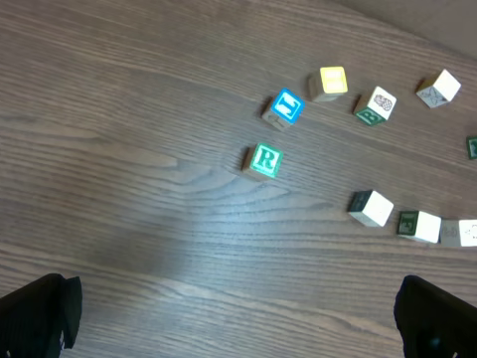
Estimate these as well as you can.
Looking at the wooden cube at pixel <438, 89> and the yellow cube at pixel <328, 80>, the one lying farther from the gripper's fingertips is the wooden cube.
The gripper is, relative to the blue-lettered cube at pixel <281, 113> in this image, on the left.
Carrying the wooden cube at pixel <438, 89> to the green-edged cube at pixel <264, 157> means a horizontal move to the left in the frame.
